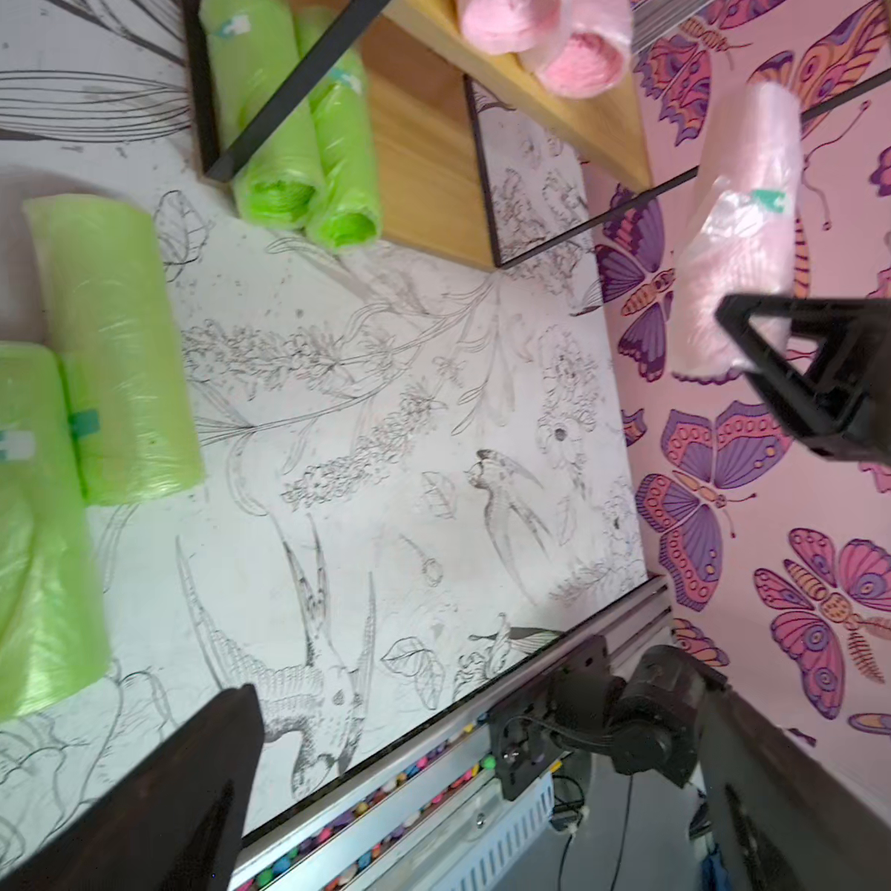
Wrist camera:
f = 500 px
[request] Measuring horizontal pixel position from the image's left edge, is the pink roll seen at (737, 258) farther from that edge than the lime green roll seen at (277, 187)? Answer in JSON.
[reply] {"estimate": "yes"}
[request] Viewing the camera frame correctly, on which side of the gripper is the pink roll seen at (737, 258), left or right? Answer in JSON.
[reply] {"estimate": "right"}
